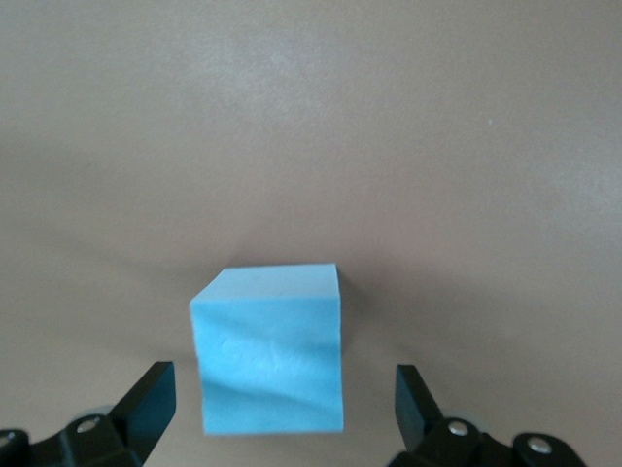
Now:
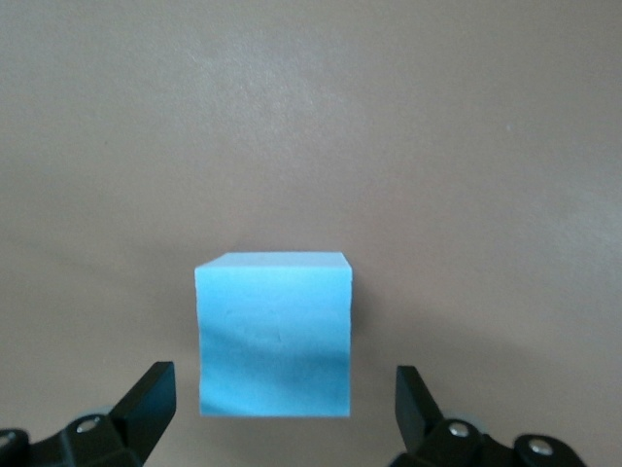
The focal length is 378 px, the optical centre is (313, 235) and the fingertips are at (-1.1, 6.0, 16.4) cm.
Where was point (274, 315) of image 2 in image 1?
[267, 341]
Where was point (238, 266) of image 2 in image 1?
[231, 296]
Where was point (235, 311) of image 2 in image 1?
[231, 340]
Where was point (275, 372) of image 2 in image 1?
[271, 394]
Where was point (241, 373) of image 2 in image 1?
[239, 396]
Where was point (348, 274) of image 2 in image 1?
[337, 302]
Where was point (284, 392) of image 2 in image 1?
[280, 412]
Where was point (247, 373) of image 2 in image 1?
[245, 396]
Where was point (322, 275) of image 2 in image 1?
[311, 304]
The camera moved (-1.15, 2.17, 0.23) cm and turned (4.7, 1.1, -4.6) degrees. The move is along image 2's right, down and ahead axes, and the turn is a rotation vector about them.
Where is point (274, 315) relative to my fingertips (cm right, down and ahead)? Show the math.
In image 1: (267, 341)
Lens distortion: small
With the camera's turn undone = (267, 341) rotated by (-4.7, -1.1, 4.6) degrees = (248, 371)
Disparity in y = 371 − 315 = 56 px
Pixels from centre = 371 − 235 = 136 px
Depth = (focal length × move down − pixels from centre × move ahead) / disparity = (378 × 2.17 − 136 × 0.23) / 56 = (820.26 − 31.28) / 56 = 788.98 / 56 = 14.1 cm
Right of the camera = (x − centre x) × depth / focal length = (274 − 313) × 14.1 / 378 = -1.5 cm
Down from the camera = (y − centre y) × depth / focal length = (315 − 235) × 14.1 / 378 = 3.0 cm
Offset = (right, down, depth) − fingertips = (-1.5, 3.0, 14.1) − (-1.1, 6.0, 16.4) = (-0.4, -3.0, -2.3) cm
Is that point where the fingertips would close? no
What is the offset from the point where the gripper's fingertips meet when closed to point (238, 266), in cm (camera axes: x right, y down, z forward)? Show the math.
In image 1: (231, 296)
Lens distortion: small
With the camera's turn undone = (231, 296) rotated by (-4.7, -1.1, 4.6) degrees = (216, 321)
Disparity in y = 321 − 266 = 55 px
Pixels from centre = 321 − 235 = 86 px
Depth = (focal length × move down − pixels from centre × move ahead) / disparity = (378 × 2.17 − 86 × 0.23) / 55 = (820.26 − 19.78) / 55 = 800.48 / 55 = 14.6 cm
Right of the camera = (x − centre x) × depth / focal length = (238 − 313) × 14.6 / 378 = -2.9 cm
Down from the camera = (y − centre y) × depth / focal length = (266 − 235) × 14.6 / 378 = 1.2 cm
Offset = (right, down, depth) − fingertips = (-2.9, 1.2, 14.6) − (-1.1, 6.0, 16.4) = (-1.8, -4.8, -1.8) cm
Is that point where the fingertips would close? no
